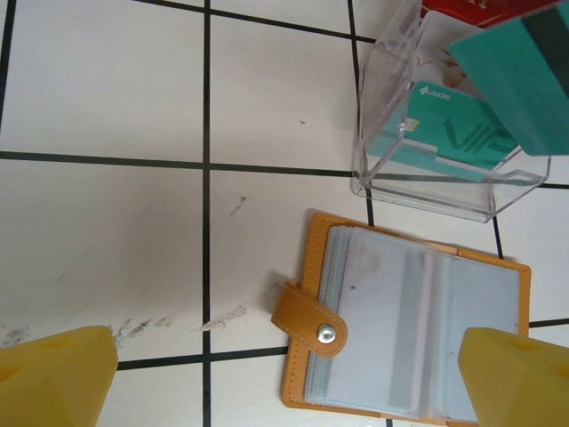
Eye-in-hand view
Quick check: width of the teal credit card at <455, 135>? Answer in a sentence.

It measures about 0.048 m.

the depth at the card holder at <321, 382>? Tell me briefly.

Roughly 0.180 m.

